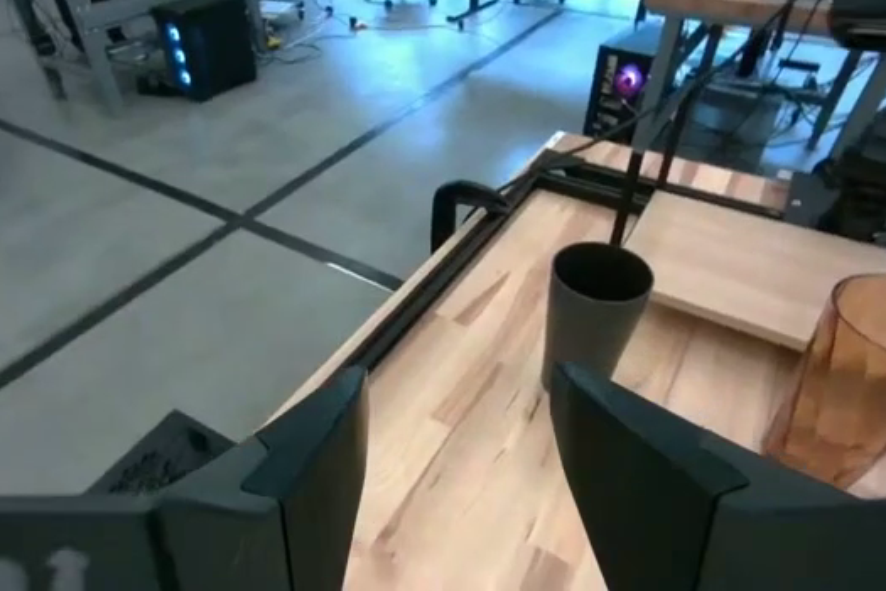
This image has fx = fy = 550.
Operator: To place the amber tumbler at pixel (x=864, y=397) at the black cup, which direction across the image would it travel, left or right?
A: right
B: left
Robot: B
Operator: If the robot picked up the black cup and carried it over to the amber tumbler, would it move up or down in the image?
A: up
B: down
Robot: B
